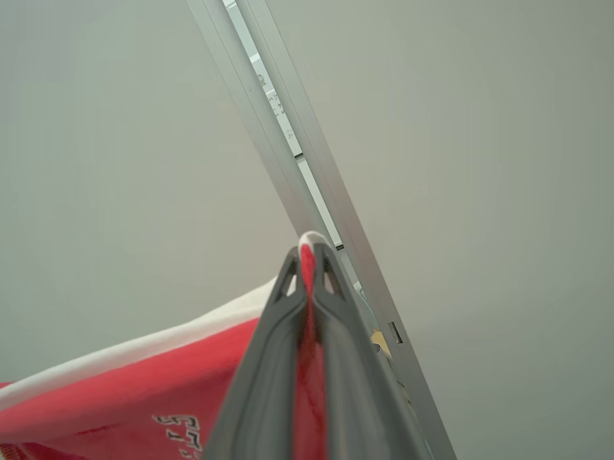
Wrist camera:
Input: So is the metal post at <281, 143> further from the camera than 200 millimeters, would you say?
Output: Yep.
Input: Estimate the camera's range to pixel <590, 133>.
Output: 319 millimeters.
Input: How much larger is the depth of pixel <21, 227> than that of pixel <601, 49>?
Output: 168 millimeters.
Input: I'm wondering how far pixel <504, 44> is from the metal post at <281, 143>.
Output: 256 millimeters.
Input: What's the camera-distance offset of pixel <29, 212> beyond pixel <590, 130>?
Output: 142 millimeters.
Input: Based on this photo, what's the distance between pixel <590, 133> and pixel <601, 49>?
Output: 82 millimeters.
